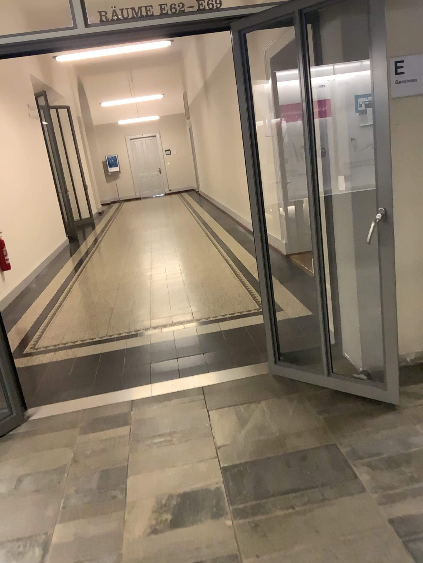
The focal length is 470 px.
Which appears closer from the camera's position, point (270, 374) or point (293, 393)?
point (293, 393)

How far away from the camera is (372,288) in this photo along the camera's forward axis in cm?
268

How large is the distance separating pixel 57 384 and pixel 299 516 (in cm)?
206

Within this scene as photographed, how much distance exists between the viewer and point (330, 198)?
9.00ft

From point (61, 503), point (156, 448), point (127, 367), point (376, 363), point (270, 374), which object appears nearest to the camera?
point (61, 503)

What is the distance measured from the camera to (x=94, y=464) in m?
2.41

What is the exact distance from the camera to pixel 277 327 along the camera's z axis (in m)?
3.69

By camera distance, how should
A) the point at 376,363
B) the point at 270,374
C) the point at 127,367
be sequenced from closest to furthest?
the point at 376,363, the point at 270,374, the point at 127,367

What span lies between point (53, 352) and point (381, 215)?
2.85 metres

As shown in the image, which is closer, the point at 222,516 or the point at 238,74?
the point at 222,516

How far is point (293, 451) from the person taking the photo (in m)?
2.29

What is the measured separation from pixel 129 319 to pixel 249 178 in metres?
2.17

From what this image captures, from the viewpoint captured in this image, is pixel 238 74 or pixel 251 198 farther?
pixel 251 198

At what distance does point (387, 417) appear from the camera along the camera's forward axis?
2443 millimetres

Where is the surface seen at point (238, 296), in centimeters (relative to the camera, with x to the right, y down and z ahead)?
(27, 21, 465)

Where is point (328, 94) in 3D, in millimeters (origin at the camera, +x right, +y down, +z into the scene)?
(688, -1057, 2742)

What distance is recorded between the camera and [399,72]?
2.56m

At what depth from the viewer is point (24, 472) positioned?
7.95ft

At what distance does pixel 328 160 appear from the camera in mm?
2697

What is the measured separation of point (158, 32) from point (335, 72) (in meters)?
1.00

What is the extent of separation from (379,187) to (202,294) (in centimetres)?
278

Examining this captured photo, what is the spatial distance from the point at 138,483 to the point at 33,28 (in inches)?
95.8

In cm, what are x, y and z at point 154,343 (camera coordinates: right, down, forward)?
(-46, 56, 385)
